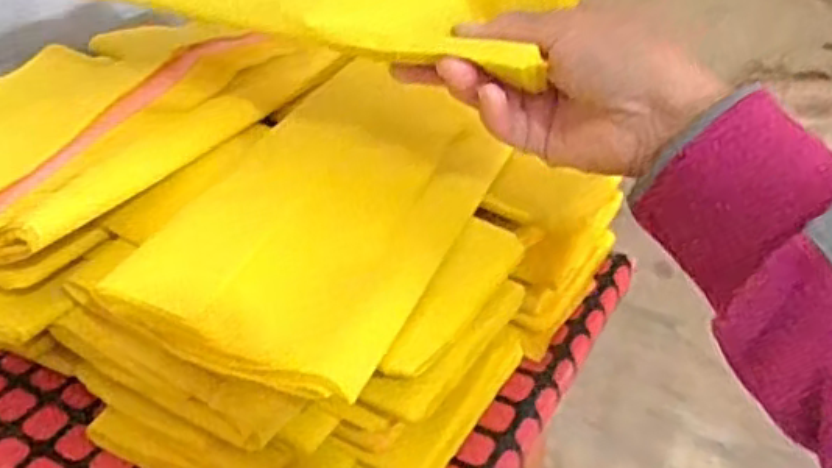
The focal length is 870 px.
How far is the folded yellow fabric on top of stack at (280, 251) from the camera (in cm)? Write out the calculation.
Edges: (387, 70), (193, 362)
True size ≈ 17.9 cm
Apparent size = √((387 - 193)² + (362 - 70)²) = 351 px
Distance from the camera = focal length × true size / apparent size = 870 × 17.9 / 351 = 44.4 cm
